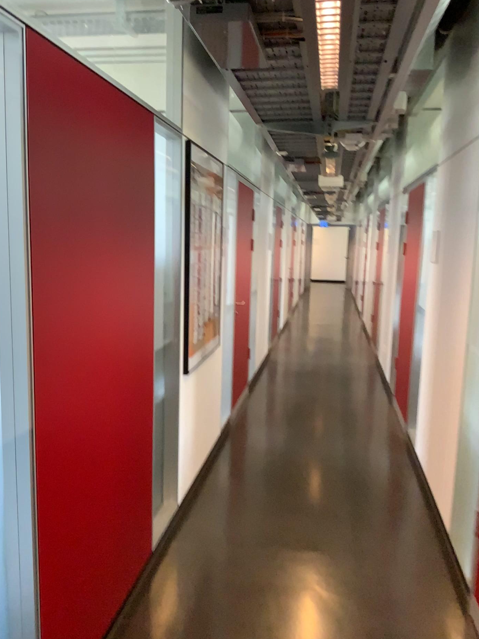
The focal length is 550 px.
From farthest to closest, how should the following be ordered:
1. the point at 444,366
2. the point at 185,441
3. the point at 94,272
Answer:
the point at 185,441
the point at 444,366
the point at 94,272

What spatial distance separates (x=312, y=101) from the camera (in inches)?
109

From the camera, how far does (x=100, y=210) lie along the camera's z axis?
1.93 m

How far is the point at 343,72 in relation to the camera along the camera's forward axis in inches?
84.1

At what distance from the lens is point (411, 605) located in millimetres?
2502

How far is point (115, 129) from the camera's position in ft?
6.70

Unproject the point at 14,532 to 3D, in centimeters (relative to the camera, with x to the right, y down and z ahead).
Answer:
(-66, 62, 162)

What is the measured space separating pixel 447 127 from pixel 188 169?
4.92 feet

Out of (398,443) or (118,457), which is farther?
(398,443)

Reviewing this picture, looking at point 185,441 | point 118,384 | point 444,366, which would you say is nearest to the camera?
point 118,384

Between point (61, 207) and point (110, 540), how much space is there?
4.47 feet

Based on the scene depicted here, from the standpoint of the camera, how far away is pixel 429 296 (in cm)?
371

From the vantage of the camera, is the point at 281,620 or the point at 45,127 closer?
the point at 45,127

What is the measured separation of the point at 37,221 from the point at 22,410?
54 centimetres

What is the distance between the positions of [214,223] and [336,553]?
220 cm

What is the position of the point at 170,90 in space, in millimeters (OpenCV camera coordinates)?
(-348, -1146, 2763)

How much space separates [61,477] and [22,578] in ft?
0.98

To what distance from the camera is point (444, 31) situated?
2.85m

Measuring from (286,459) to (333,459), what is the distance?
0.35 m

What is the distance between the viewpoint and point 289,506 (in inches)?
133

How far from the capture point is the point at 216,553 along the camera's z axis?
9.34ft

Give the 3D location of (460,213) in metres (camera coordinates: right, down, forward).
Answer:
(1.17, -0.56, 2.91)

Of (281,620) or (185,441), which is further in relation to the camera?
(185,441)
